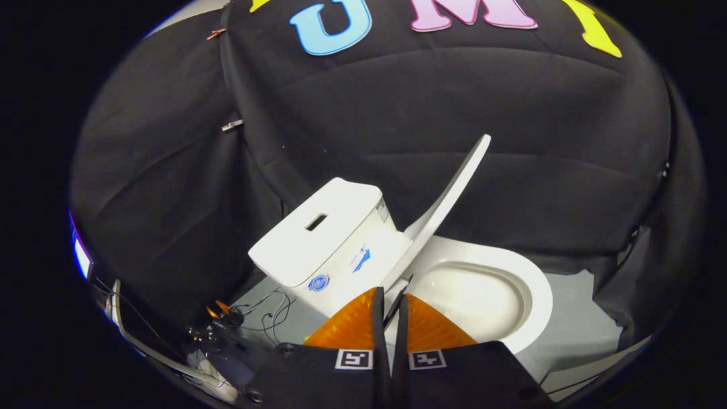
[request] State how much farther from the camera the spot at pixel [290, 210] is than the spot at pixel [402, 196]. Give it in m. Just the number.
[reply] 0.429
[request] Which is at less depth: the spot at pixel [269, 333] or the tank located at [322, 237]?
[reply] tank located at [322, 237]
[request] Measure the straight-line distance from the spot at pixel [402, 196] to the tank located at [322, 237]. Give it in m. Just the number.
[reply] 0.476
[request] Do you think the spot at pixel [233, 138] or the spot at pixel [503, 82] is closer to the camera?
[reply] spot at pixel [503, 82]
